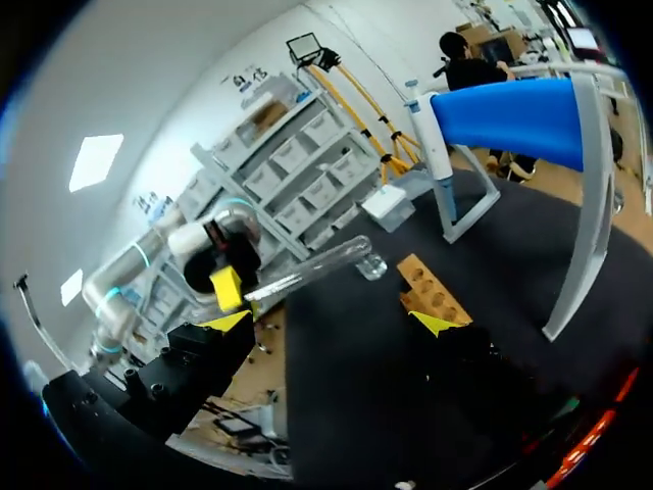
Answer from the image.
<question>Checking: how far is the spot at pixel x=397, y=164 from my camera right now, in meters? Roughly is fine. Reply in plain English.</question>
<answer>1.8 m.</answer>
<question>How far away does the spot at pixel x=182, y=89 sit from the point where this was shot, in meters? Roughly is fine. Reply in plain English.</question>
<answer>Approximately 1.5 m.</answer>
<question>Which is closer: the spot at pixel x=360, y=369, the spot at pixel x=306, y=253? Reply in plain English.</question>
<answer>The spot at pixel x=360, y=369 is closer.</answer>
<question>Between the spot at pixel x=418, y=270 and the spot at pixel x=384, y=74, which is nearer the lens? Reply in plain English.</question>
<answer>The spot at pixel x=418, y=270, by the look of it.</answer>
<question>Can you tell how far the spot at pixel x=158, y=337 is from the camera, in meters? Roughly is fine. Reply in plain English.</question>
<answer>It's 2.4 m away.</answer>
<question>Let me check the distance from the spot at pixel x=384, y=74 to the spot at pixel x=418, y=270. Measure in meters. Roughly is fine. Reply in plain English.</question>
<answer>Just about 2.5 m.</answer>
